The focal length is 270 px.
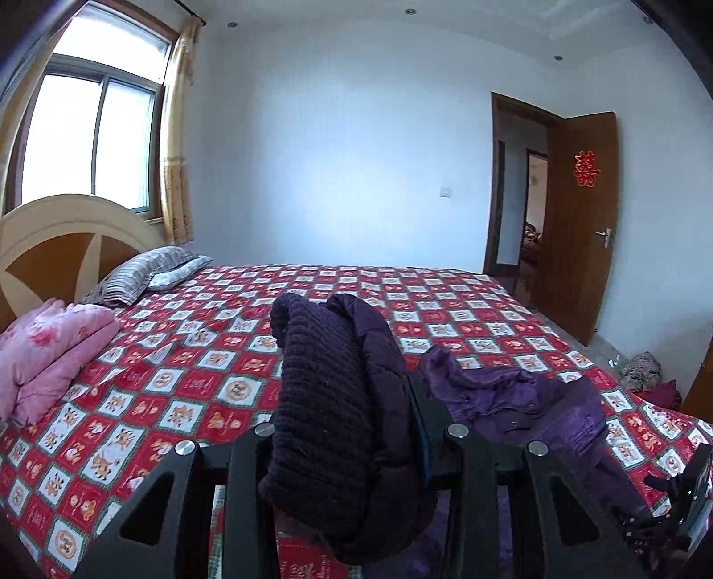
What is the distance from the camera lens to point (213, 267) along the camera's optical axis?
139.5cm

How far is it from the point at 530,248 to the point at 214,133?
4522mm

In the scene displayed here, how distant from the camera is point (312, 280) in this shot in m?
1.194

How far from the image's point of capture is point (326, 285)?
1.146 metres

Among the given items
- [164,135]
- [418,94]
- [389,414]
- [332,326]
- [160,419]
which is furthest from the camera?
[418,94]

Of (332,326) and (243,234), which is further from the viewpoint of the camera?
(243,234)

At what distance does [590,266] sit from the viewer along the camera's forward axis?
66.57 inches

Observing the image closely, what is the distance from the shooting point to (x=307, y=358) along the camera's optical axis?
0.293 ft

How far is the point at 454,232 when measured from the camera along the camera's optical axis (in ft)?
7.291

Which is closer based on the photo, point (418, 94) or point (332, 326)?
point (332, 326)

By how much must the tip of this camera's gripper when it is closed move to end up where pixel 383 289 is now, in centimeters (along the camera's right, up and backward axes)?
(9.9, 11.0, -98.6)

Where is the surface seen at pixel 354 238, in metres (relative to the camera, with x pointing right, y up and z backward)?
(-0.030, 0.574, -2.218)

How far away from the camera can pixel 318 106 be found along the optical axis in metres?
1.756

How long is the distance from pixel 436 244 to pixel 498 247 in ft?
7.269

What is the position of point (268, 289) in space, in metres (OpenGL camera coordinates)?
(-0.359, 0.074, -1.062)

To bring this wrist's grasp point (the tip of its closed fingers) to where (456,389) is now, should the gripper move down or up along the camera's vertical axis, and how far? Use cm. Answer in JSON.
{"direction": "down", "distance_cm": 11.8}

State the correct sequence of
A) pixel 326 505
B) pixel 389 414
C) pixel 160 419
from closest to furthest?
pixel 326 505 < pixel 389 414 < pixel 160 419

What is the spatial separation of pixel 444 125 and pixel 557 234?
4.926 feet

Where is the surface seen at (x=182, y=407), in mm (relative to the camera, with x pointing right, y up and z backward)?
(-344, -195, -433)

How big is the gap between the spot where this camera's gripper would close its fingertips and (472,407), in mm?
393

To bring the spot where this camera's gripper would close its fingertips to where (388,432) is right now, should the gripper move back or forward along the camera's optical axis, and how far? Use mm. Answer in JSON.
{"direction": "back", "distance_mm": 51}

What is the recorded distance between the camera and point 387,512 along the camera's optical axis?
0.065 metres

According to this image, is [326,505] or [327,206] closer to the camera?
[326,505]

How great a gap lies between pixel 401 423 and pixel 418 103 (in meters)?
2.456

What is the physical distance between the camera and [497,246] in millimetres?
3810

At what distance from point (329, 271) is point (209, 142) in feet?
5.706

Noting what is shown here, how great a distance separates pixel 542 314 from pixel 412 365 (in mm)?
2610
